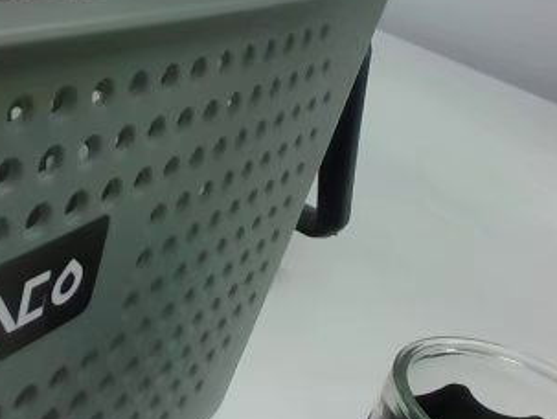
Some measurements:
### Depth to the point at column 306, row 243, please. A rough figure will do.
~50 cm.

### What's the distance from my viewpoint to the point at column 151, row 340? A rough figure will do.
~24 cm.

### From the viewpoint of this shot, is the point at column 280, row 201 under 13 cm away? Yes or no?
No.

### How far does the point at column 210, row 408 lie from the point of view of this shot? A rough figure will do.
~33 cm.

### Measure the point at column 170, row 252 to the point at column 210, row 408, straight line. A rough figure will do.
~11 cm.

